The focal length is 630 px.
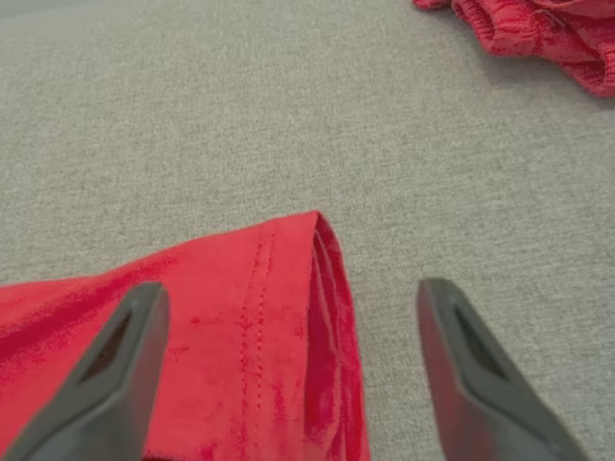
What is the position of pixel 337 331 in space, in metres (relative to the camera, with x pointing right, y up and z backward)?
(0.009, -0.029, -0.184)

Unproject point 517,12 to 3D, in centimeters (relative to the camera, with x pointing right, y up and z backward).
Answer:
(8.4, 8.8, -26.0)

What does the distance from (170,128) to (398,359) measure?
0.154 m

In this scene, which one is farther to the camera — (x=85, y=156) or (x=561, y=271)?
(x=85, y=156)

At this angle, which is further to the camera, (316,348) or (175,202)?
(175,202)

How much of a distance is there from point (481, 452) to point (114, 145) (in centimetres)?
23.6

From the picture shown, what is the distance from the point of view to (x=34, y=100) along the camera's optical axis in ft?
1.050

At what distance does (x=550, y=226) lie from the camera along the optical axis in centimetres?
21.9

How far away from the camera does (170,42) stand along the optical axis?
0.350m

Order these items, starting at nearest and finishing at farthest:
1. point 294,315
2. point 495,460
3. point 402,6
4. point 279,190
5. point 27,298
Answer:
point 495,460, point 294,315, point 27,298, point 279,190, point 402,6

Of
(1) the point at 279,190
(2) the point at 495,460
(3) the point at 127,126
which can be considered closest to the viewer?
(2) the point at 495,460

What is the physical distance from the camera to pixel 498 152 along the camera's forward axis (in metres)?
0.246

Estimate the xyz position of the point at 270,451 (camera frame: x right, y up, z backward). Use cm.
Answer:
(-0.9, -5.4, -15.0)

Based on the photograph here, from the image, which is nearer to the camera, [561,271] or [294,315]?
[294,315]

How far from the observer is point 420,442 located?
0.576 ft

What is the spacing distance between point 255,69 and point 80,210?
0.116 metres

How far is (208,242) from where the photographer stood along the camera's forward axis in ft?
0.625

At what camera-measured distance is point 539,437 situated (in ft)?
0.256

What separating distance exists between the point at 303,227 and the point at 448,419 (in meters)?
0.101

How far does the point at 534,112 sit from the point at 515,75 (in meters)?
0.026

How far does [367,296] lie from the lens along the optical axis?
20.8 centimetres

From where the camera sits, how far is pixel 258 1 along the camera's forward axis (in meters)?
0.377

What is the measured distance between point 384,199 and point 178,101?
0.121 m
